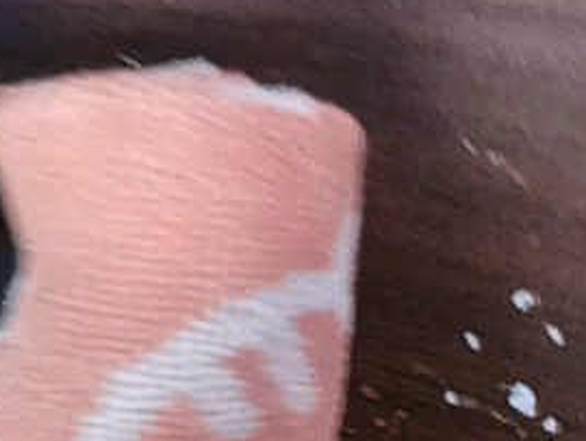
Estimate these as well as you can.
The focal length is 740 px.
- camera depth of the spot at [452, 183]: 11.3 cm
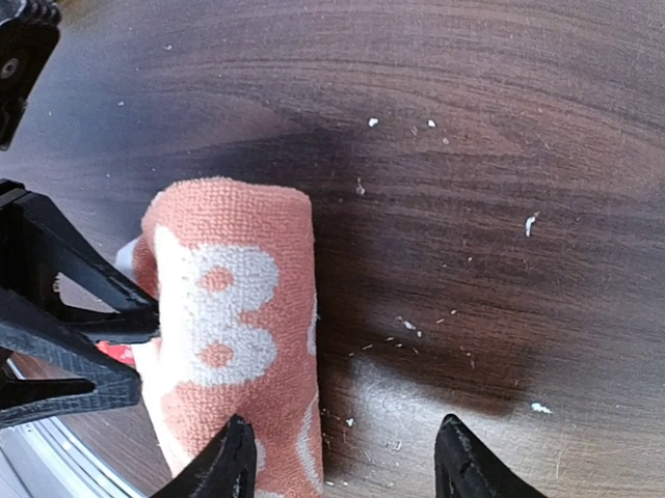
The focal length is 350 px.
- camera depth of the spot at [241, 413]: 8.8 cm
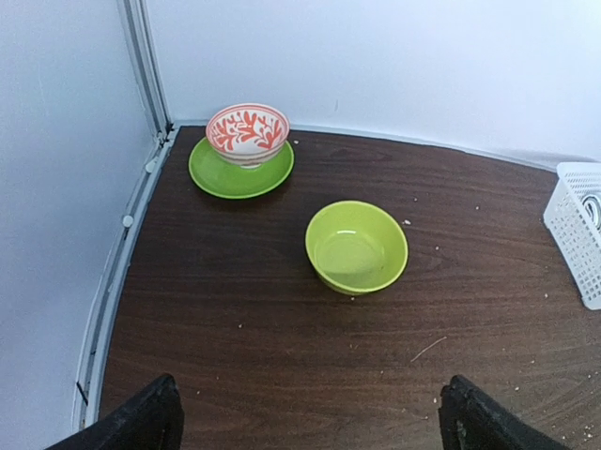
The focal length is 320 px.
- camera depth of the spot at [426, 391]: 30.3 cm
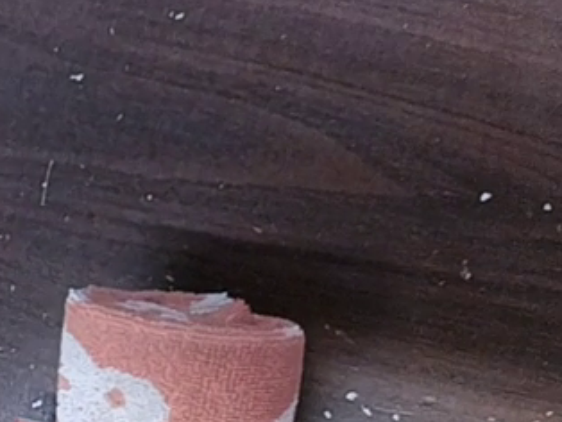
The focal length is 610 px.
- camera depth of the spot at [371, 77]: 20.6 cm
